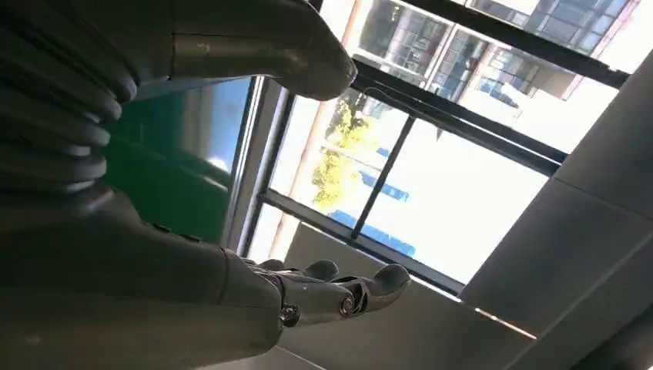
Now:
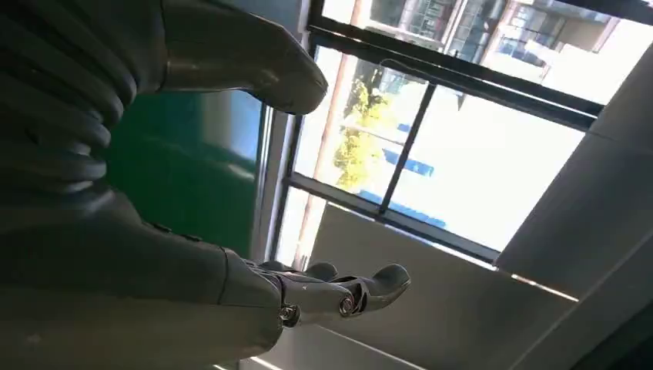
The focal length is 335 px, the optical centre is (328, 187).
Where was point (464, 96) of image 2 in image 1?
[441, 130]
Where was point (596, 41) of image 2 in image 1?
[565, 89]
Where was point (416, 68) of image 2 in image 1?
[398, 100]
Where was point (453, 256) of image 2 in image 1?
[421, 285]
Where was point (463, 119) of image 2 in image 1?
[439, 152]
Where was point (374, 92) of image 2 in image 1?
[357, 114]
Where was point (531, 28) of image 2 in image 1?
[509, 71]
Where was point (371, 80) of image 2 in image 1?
[355, 103]
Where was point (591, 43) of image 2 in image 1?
[561, 91]
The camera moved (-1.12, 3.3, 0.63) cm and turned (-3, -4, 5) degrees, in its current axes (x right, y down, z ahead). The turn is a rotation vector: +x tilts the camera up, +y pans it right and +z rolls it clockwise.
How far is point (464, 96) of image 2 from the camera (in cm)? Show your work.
In image 1: (441, 130)
Lens distortion: small
With the camera's turn undone = (441, 130) rotated by (3, 4, -5) degrees = (463, 99)
Parallax in y = 99 - 96 = 3 px, too small to triangulate
Depth by eye: about 259.1 cm
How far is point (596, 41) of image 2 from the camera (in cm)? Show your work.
In image 1: (565, 89)
Lens distortion: small
With the camera's turn undone = (565, 89) rotated by (3, 4, -5) degrees = (596, 41)
Parallax in x = 596 - 596 = 0 px, too small to triangulate
Depth by eye: about 214.3 cm
